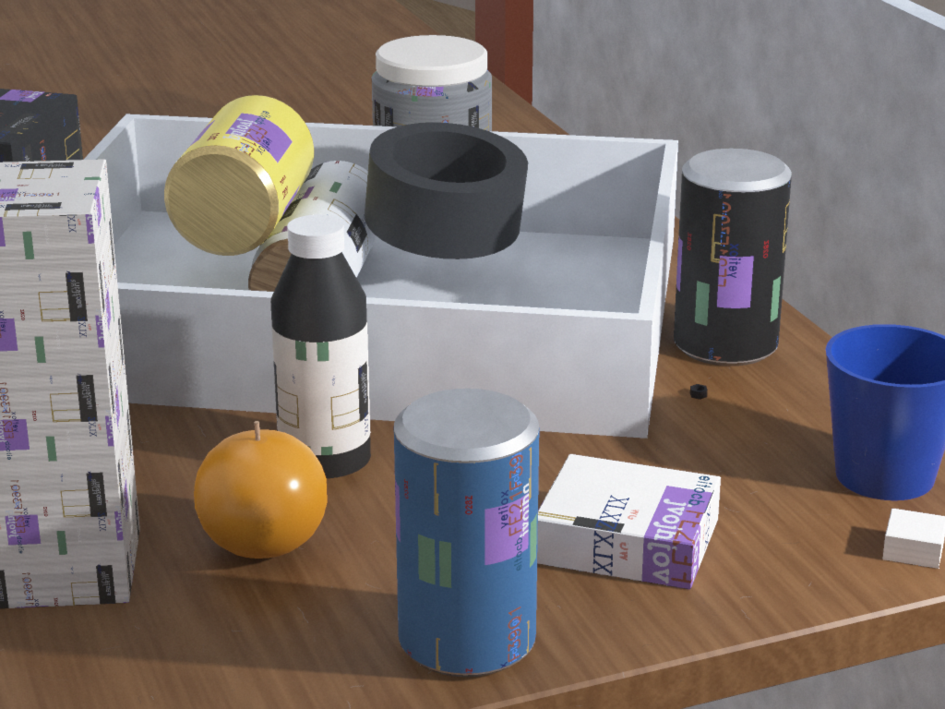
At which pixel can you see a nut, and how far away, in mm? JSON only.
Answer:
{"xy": [699, 391], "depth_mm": 1139}

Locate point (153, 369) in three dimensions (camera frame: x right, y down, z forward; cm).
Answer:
(-18.9, 0.9, 112.5)

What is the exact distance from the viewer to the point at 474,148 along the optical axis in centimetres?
128.2

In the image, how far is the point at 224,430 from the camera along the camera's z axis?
1.106 m

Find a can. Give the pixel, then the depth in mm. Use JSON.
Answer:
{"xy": [466, 531], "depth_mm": 849}

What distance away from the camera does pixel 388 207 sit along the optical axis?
4.021 ft

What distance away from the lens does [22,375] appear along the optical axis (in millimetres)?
885

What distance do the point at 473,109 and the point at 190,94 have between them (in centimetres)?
38.9

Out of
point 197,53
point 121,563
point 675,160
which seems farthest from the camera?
point 197,53

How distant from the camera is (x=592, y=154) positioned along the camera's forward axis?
1.336m

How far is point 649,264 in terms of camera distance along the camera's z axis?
1.135 meters

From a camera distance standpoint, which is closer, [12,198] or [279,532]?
[12,198]

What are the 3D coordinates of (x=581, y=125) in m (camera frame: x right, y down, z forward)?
(0.122, -0.256, 2.125)

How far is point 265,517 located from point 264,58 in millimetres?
883

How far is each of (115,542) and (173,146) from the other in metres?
0.514

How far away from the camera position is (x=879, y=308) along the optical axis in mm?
1603

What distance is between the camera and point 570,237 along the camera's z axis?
4.459 feet

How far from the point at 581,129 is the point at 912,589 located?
123.3cm

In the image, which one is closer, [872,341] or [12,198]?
[12,198]
